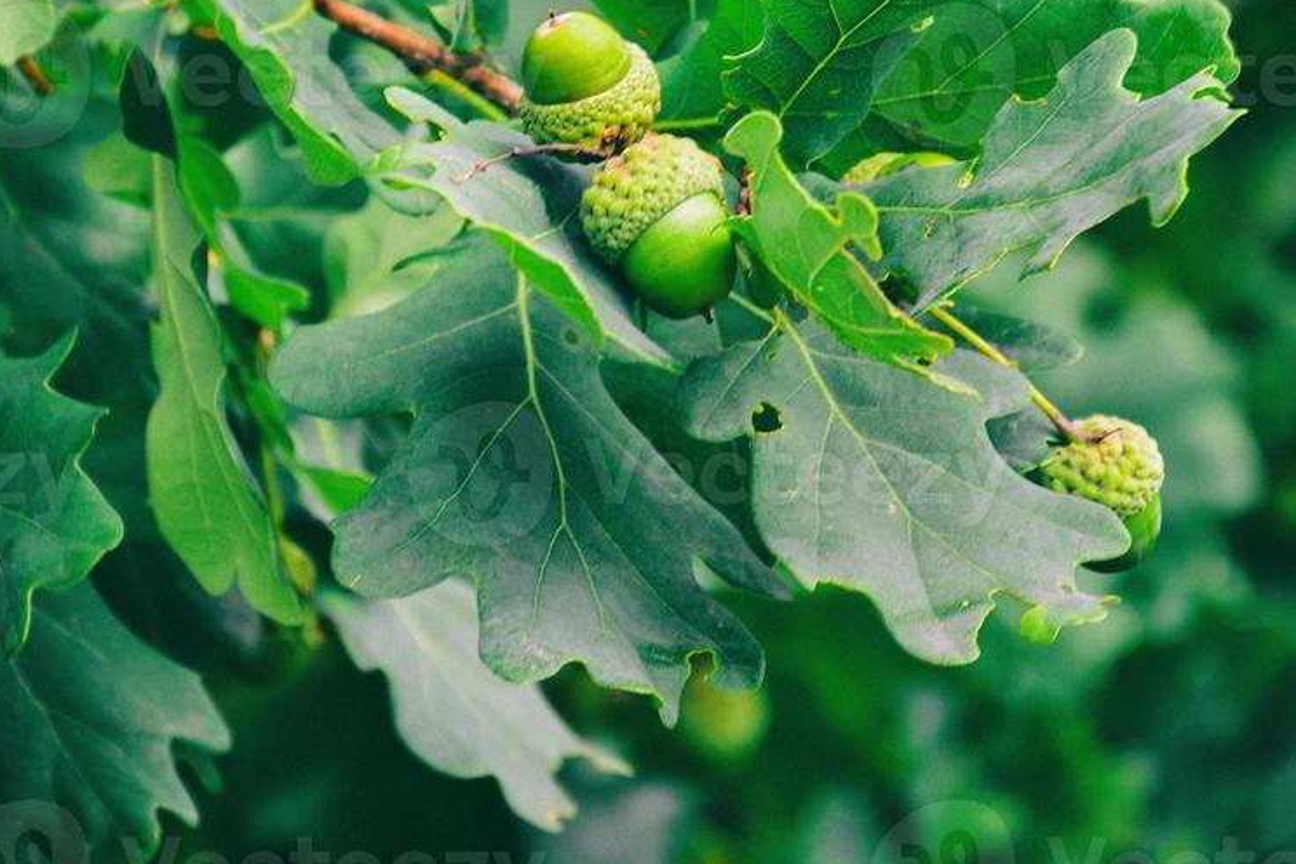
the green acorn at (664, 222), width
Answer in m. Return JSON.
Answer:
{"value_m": 0.017}
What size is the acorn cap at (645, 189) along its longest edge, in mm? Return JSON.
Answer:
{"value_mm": 18}
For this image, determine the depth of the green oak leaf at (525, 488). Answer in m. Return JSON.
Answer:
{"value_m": 0.359}
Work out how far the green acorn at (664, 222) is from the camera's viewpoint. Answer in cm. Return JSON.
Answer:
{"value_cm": 34.4}
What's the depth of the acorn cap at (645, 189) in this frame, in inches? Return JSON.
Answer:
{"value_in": 13.8}
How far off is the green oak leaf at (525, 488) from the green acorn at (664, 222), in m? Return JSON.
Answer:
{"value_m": 0.041}
